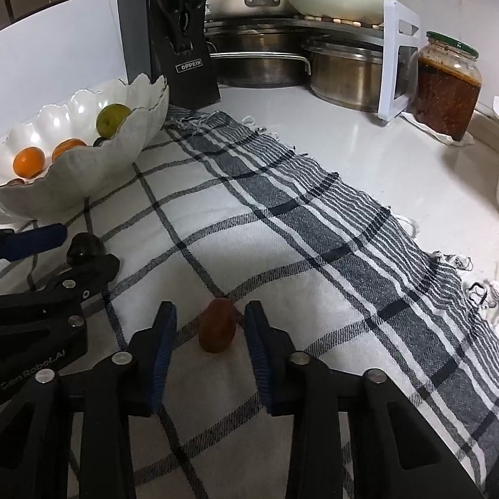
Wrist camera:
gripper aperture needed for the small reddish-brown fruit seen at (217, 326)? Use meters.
0.019 meters.

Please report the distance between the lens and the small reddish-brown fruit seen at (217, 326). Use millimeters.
124 millimeters.

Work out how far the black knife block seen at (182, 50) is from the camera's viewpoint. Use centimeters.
29.3 centimeters.

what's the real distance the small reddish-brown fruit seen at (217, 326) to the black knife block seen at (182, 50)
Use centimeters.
34.6 centimeters.

